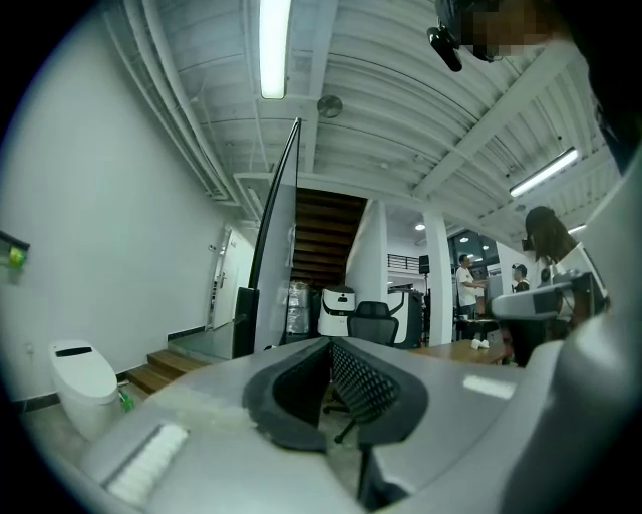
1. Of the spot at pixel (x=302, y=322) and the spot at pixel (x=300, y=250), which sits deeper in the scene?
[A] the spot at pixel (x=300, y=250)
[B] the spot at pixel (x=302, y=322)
[A]
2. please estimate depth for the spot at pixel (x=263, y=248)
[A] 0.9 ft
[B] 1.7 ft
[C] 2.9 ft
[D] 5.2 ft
[A]
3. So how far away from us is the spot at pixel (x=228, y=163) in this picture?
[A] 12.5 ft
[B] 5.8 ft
[B]
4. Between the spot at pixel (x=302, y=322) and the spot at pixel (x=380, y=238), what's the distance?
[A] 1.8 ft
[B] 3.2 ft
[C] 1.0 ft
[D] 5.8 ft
[D]
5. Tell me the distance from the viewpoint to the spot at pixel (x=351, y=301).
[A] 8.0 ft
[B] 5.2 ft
[A]
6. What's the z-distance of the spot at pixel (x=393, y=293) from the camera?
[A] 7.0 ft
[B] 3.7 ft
[A]
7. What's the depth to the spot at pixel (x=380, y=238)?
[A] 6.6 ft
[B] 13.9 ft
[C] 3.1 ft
[A]
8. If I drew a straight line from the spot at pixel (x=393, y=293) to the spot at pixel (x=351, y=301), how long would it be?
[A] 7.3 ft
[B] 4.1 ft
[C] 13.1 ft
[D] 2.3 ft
[D]
